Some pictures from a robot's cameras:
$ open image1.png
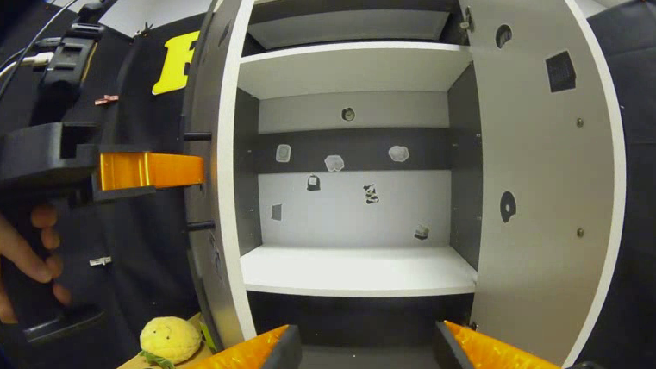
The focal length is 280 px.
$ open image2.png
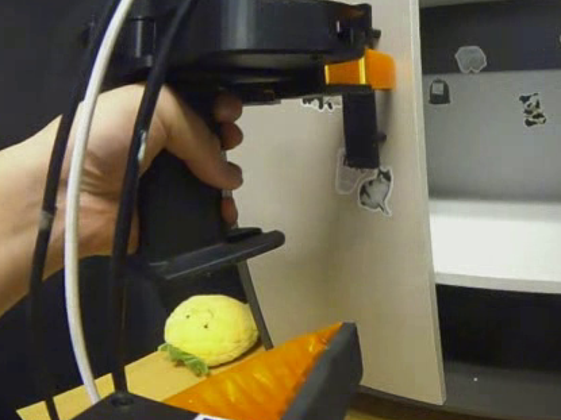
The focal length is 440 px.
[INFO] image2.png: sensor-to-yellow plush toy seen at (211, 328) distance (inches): 27.0
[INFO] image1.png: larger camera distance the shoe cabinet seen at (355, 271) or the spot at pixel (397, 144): spot at pixel (397, 144)
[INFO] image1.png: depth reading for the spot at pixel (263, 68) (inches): 19.7
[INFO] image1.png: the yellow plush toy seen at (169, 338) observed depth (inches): 18.1
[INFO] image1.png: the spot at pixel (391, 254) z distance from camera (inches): 22.7
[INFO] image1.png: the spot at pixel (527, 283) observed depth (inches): 8.5
